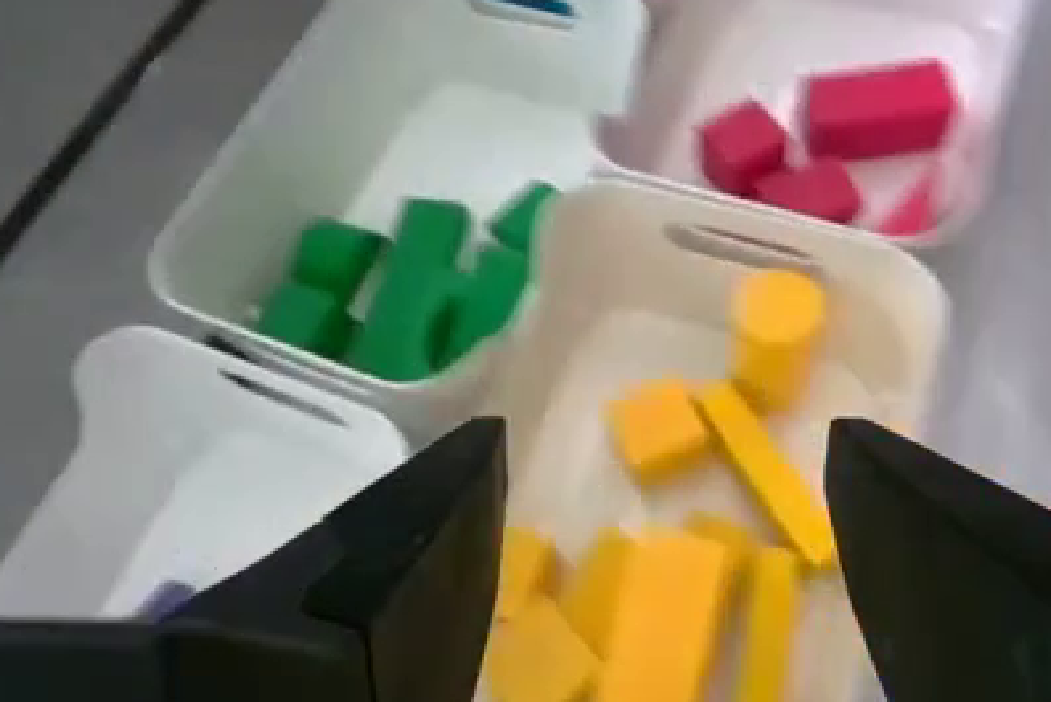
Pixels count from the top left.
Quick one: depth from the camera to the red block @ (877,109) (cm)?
36.4 cm.
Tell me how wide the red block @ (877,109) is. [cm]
3.6 cm.
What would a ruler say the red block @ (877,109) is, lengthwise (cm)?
6.1 cm.
